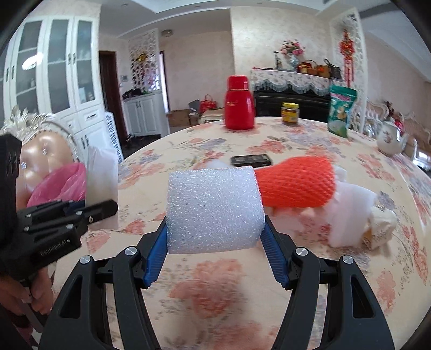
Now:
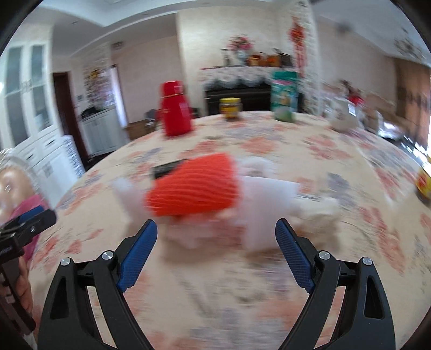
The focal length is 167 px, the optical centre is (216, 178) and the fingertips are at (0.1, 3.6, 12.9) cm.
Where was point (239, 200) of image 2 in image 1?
[331, 201]
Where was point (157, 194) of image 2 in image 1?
[267, 183]
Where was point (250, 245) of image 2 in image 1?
[336, 242]
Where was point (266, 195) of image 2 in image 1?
[354, 200]
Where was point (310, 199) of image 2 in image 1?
[379, 209]
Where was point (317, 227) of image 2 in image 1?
[381, 231]
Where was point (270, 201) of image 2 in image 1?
[357, 205]
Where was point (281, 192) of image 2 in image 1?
[366, 199]
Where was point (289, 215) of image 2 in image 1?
[366, 219]
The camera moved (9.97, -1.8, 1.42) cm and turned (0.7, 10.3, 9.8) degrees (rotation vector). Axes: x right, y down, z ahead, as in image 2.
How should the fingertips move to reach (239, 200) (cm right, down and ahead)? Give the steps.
Same point in image 1: (331, 201)
Lens distortion: too large to triangulate
Depth ≈ 20.4 cm
Right of the camera = (x - centre x) * depth / focal length = (239 - 216) * 20.4 / 167 = 2.8 cm
Down from the camera = (y - centre y) * depth / focal length = (200 - 178) * 20.4 / 167 = 2.7 cm
From the fingertips = (right, down, depth) - fingertips = (2.8, 2.7, 20.4) - (0.1, 3.6, 12.9) = (2.7, -0.9, 7.5) cm
Between the fingers? no
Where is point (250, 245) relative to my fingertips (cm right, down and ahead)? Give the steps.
Same point in image 1: (336, 242)
Lens distortion: too large to triangulate
Depth ≈ 18.1 cm
Right of the camera ≈ 4.0 cm
Down from the camera ≈ 8.0 cm
From the fingertips = (right, down, depth) - fingertips = (4.0, 8.0, 18.1) - (0.1, 3.6, 12.9) = (3.9, 4.4, 5.2) cm
Between the fingers? no
